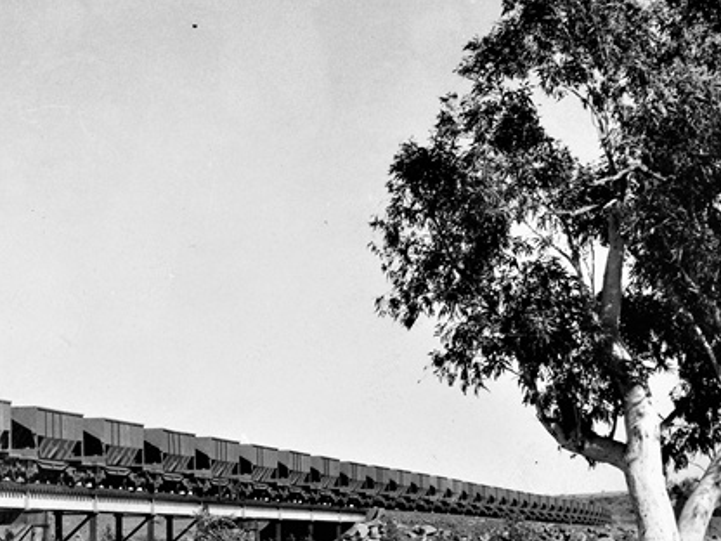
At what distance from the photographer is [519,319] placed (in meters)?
21.6

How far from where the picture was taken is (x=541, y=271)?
21832 mm

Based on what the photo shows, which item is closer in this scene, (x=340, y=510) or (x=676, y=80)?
(x=676, y=80)

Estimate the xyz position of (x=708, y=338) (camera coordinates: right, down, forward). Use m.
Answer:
(5.83, 1.15, 23.09)

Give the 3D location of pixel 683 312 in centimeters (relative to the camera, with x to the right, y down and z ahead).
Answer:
(508, 67, 2156)

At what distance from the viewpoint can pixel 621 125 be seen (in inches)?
846

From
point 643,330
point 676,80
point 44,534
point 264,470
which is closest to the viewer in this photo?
point 676,80

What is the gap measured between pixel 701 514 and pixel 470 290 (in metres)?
4.89

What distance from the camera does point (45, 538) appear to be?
158 ft

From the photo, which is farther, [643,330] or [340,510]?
[340,510]

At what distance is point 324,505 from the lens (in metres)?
69.9

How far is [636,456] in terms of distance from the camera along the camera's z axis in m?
20.9

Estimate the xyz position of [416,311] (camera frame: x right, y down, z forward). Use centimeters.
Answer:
(93, 68, 2244)

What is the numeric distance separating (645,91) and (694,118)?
988 mm

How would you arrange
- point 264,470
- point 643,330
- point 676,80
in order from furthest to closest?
point 264,470 > point 643,330 > point 676,80

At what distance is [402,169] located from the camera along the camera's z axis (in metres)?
22.4

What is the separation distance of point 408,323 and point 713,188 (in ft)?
17.4

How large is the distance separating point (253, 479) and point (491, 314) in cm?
4619

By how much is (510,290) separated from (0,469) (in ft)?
101

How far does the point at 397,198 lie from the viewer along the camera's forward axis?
74.1 ft

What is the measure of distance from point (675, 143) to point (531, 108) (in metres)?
2.77

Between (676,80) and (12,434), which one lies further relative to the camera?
(12,434)

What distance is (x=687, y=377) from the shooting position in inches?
982
